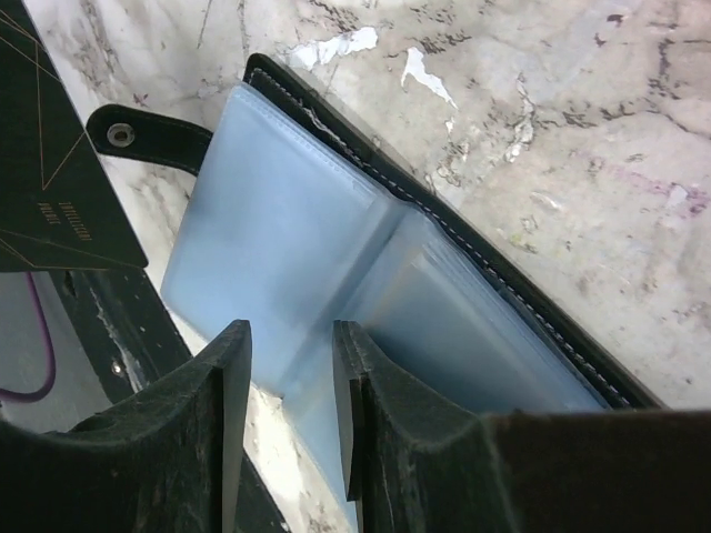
The whole card holder at x=308, y=233 has a depth from the camera of 14.4 centimetres.
The surface at x=161, y=414 has a depth from the camera of 7.4 centimetres.
The depth of the surface at x=424, y=34 is 12.4 centimetres.
Relative to the camera, the surface at x=644, y=74 sits at a depth of 9.7 centimetres.
The depth of the surface at x=537, y=180 is 11.4 centimetres.
The surface at x=444, y=300 is at a depth of 12.0 centimetres.
In camera coordinates, the surface at x=441, y=322 has a depth of 12.2 centimetres.
The vector from the surface at x=537, y=180 to the whole card holder at x=308, y=233 has a length of 6.4 centimetres.
